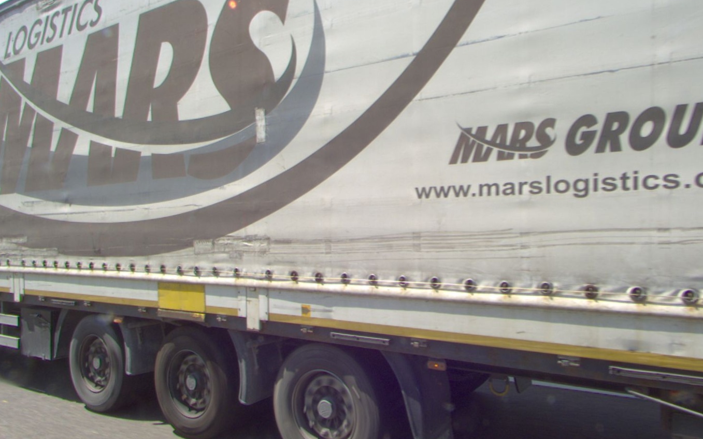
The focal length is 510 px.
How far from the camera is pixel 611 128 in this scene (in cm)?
238

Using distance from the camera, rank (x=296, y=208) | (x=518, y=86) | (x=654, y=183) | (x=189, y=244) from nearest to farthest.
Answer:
(x=654, y=183) → (x=518, y=86) → (x=296, y=208) → (x=189, y=244)

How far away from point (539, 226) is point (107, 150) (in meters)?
3.70

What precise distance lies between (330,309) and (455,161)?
1.16 metres

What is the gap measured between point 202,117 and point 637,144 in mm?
2847

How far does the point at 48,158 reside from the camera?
5.00 metres

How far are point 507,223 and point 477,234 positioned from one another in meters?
0.16

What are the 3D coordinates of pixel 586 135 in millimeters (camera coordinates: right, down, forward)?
(1104, -380, 2385)

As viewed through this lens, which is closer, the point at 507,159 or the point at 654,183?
the point at 654,183

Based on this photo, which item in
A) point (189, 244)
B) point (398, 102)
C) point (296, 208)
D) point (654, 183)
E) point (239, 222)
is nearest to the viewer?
point (654, 183)

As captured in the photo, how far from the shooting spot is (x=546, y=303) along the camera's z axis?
2.45 meters

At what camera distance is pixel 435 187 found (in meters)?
2.80

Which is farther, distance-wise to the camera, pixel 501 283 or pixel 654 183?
pixel 501 283

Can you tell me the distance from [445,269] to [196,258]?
198cm

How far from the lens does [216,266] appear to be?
3.68 meters

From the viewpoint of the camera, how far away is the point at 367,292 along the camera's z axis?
9.78 ft

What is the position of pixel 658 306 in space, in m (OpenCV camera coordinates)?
(1.36, 0.37, 2.20)

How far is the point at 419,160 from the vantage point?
112 inches

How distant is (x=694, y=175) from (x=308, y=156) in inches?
81.5

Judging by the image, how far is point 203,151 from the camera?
381 cm

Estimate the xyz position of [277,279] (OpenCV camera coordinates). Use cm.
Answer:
(-49, 38, 335)

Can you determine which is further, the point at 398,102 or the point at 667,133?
the point at 398,102

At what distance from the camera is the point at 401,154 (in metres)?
2.91
